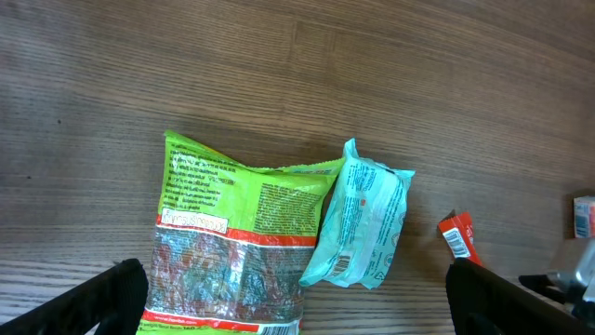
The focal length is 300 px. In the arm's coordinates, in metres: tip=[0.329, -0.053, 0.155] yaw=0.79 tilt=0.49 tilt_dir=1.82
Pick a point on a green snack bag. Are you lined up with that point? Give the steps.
Green snack bag: pixel (238, 213)
Going straight down, the gripper lands at: (248, 206)
Error right in the picture ~ -0.007 m
Error up in the picture ~ -0.006 m
Picture right, in the arm's axes = (cos(yaw), sin(yaw)) = (cos(0.79), sin(0.79)) = (0.704, 0.710)
Picture up, in the arm's axes = (-sin(yaw), cos(yaw)) = (-0.710, 0.704)
Move = error right * picture right + error up * picture up = -0.007 * (0.704, 0.710) + (-0.006) * (-0.710, 0.704) = (-0.001, -0.009) m
New position = tip + move = (0.329, -0.053) + (-0.001, -0.009) = (0.328, -0.062) m
Length of the move = sqrt((-0.001)**2 + (-0.009)**2) = 0.009 m
Lined up (within 0.02 m)? 0.009 < 0.02, so yes
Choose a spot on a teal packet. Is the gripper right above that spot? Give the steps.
Teal packet: pixel (354, 252)
Going straight down, the gripper lands at: (248, 206)
Error right in the picture ~ 0.085 m
Error up in the picture ~ -0.041 m
Picture right, in the arm's axes = (cos(yaw), sin(yaw)) = (cos(0.79), sin(0.79)) = (0.704, 0.710)
Picture up, in the arm's axes = (-sin(yaw), cos(yaw)) = (-0.710, 0.704)
Move = error right * picture right + error up * picture up = 0.085 * (0.704, 0.710) + (-0.041) * (-0.710, 0.704) = (0.089, 0.031) m
New position = tip + move = (0.329, -0.053) + (0.089, 0.031) = (0.418, -0.022) m
Length of the move = sqrt(0.089**2 + 0.031**2) = 0.094 m
Lined up (within 0.02 m)? 0.094 >= 0.02, so no
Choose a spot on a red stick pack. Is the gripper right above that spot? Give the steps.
Red stick pack: pixel (456, 227)
Going straight down, the gripper lands at: (248, 206)
Error right in the picture ~ 0.220 m
Error up in the picture ~ -0.035 m
Picture right, in the arm's axes = (cos(yaw), sin(yaw)) = (cos(0.79), sin(0.79)) = (0.704, 0.710)
Picture up, in the arm's axes = (-sin(yaw), cos(yaw)) = (-0.710, 0.704)
Move = error right * picture right + error up * picture up = 0.220 * (0.704, 0.710) + (-0.035) * (-0.710, 0.704) = (0.180, 0.132) m
New position = tip + move = (0.329, -0.053) + (0.180, 0.132) = (0.509, 0.079) m
Length of the move = sqrt(0.180**2 + 0.132**2) = 0.223 m
Lined up (within 0.02 m)? 0.223 >= 0.02, so no
